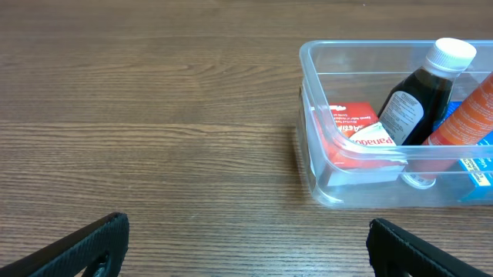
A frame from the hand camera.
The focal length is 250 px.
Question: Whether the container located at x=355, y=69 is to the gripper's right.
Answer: yes

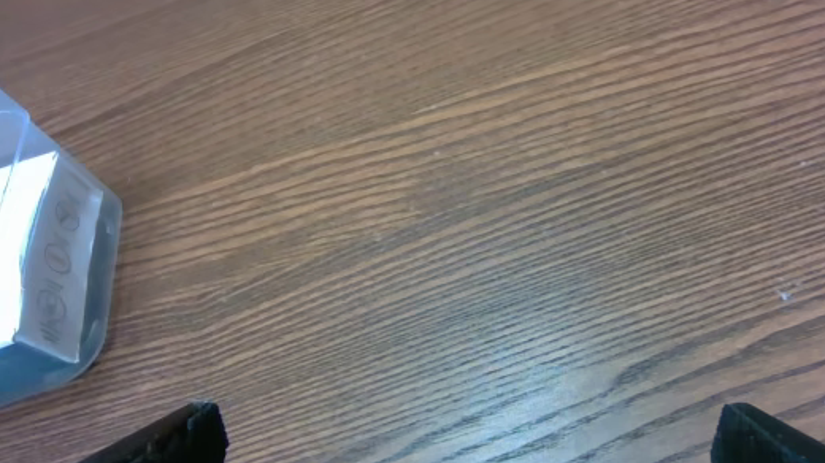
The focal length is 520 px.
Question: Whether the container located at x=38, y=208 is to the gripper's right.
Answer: no

